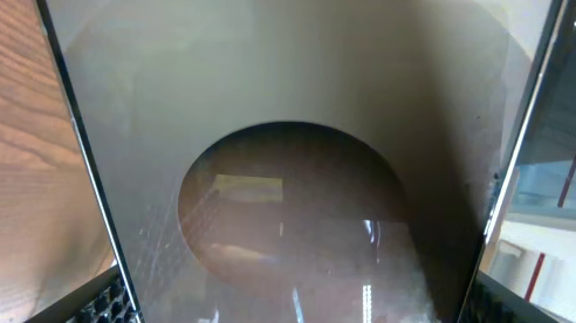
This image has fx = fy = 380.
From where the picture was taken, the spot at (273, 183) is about 7.0 cm away.
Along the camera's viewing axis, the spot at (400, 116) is 6.3 cm out.
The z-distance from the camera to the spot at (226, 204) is 7.3 cm.
